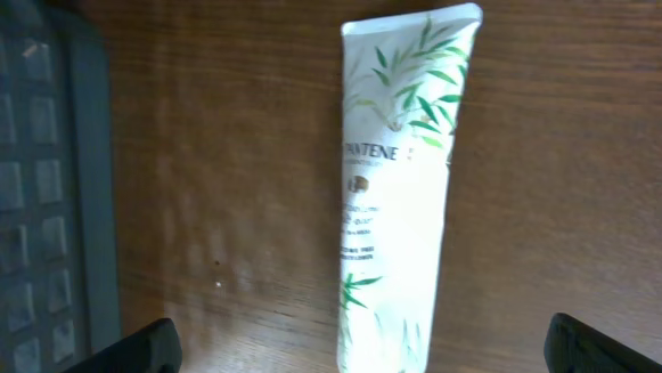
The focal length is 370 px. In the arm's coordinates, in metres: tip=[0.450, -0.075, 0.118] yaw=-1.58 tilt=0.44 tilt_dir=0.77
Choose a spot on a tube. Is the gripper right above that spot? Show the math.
Tube: pixel (408, 49)
Going straight down, the gripper lands at: (423, 249)
Gap right in the image ≈ -0.009 m
Gap up in the image ≈ 0.093 m
Image right, in the arm's axes = (cos(yaw), sin(yaw)) = (cos(-1.58), sin(-1.58)) = (-0.009, -1.000)
Image up, in the arm's axes = (-sin(yaw), cos(yaw)) = (1.000, -0.009)
Move = gap right · image right + gap up · image up = -0.009 · (-0.009, -1.000) + 0.093 · (1.000, -0.009) = (0.093, 0.008) m
Target = tip + move = (0.450, -0.075) + (0.093, 0.008) = (0.543, -0.067) m
Length of the move = √(0.093² + 0.008²) = 0.093 m
Lined up (within 0.02 m)? 0.093 ≥ 0.02, so no
